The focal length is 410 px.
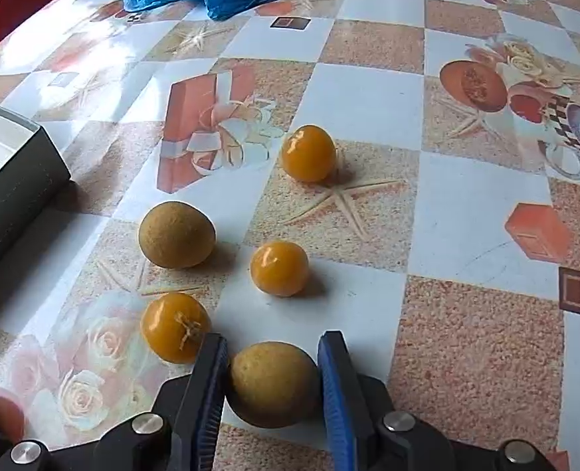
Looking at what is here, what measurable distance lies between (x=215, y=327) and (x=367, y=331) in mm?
52

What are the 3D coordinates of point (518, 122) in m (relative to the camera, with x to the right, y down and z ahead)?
(0.122, -0.060, 0.187)

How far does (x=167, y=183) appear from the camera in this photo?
0.593 ft

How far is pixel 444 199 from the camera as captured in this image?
161 mm

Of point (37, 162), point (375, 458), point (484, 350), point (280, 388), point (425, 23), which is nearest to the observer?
point (375, 458)

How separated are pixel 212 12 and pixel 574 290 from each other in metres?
0.29

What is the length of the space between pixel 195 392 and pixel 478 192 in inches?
5.44

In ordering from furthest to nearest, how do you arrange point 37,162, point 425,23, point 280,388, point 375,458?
1. point 425,23
2. point 37,162
3. point 280,388
4. point 375,458

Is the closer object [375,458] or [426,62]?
[375,458]

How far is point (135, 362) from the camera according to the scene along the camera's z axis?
0.13 meters

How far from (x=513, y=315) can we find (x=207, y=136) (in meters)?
0.16

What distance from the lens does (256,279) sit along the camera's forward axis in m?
0.13

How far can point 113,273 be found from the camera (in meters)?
0.15

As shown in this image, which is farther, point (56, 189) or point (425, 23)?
point (425, 23)

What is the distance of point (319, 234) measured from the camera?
0.514 feet

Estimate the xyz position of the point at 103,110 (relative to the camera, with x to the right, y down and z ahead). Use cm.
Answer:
(-11.4, -7.8, 22.6)

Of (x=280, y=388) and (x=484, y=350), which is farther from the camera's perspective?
(x=484, y=350)

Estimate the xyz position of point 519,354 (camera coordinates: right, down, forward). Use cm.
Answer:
(7.9, 4.0, 12.0)

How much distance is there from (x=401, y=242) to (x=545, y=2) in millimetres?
334

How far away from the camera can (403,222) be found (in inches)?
6.15

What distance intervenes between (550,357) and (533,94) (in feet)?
0.53

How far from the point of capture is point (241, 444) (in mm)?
114

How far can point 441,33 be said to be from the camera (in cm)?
24.5
